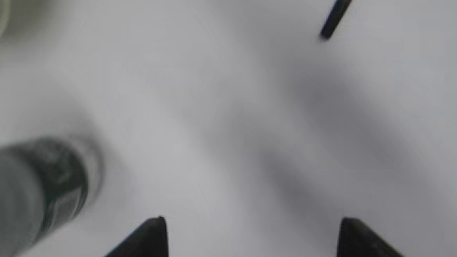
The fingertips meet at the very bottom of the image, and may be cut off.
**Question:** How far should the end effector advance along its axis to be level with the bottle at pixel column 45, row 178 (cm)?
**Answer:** about 10.1 cm

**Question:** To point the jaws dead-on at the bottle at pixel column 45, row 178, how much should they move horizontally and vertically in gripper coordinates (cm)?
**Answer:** left: 11.8 cm, then down: 2.7 cm

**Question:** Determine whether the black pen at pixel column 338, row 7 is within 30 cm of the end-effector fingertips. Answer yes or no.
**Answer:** yes

